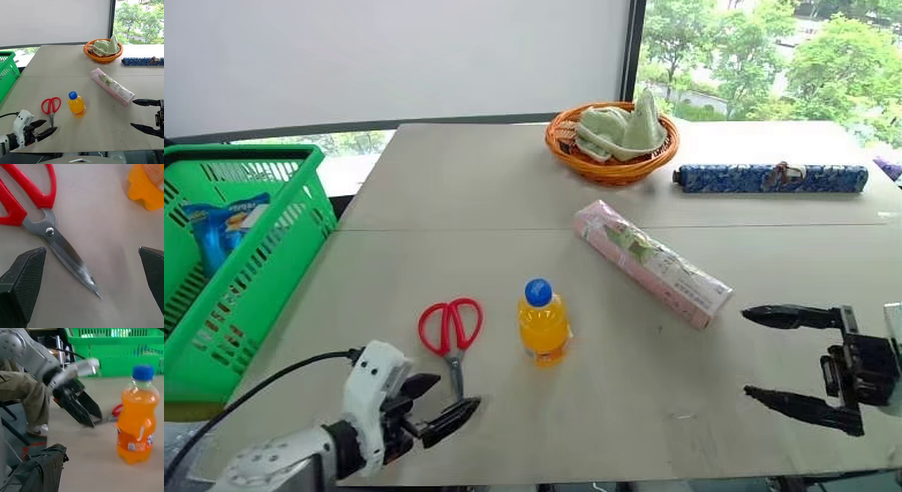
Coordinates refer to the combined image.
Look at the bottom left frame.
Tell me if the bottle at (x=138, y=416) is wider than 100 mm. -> no
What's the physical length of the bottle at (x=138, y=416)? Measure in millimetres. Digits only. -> 154
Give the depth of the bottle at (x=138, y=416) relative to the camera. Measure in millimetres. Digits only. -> 293
